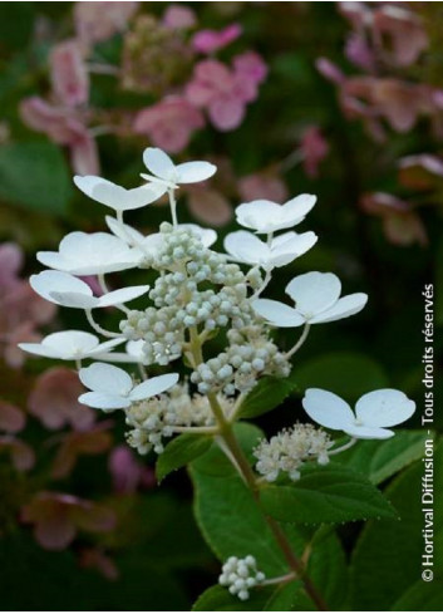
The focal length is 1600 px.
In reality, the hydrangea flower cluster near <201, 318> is 11.3cm wide.
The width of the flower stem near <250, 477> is 0.3cm.
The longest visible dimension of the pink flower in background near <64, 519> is 4.1cm.
